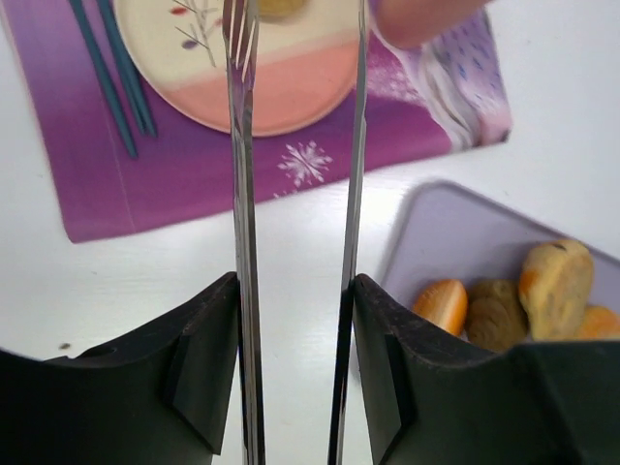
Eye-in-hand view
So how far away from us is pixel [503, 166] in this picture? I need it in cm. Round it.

39

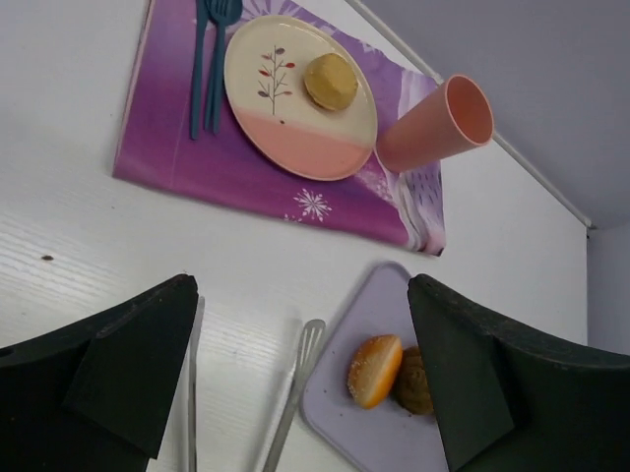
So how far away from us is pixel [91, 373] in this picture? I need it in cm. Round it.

8

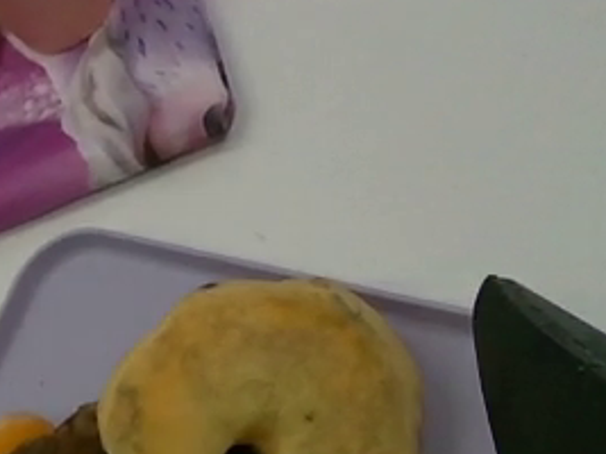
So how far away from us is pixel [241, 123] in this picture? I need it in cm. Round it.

43

